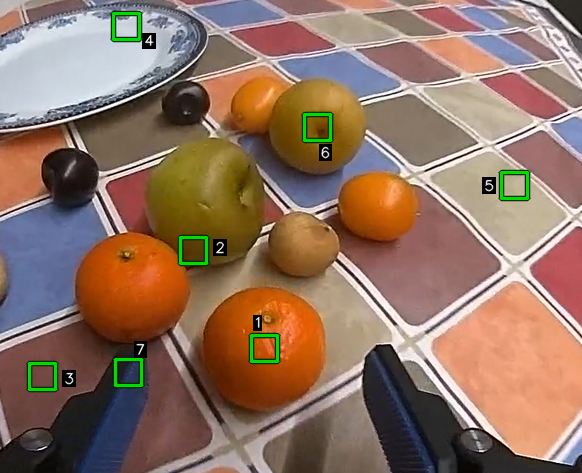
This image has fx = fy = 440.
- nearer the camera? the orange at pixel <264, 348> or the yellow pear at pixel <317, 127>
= orange
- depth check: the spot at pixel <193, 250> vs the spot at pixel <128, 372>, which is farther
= spot at pixel <193, 250>
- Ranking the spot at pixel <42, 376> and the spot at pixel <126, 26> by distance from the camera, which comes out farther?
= spot at pixel <126, 26>
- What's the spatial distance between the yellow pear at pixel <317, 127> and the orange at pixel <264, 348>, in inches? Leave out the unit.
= 4.4
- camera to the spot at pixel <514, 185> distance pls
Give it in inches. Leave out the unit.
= 9.6
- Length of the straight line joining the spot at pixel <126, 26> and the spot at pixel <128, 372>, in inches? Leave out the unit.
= 13.5
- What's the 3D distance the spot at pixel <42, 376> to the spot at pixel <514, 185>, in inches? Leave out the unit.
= 10.3
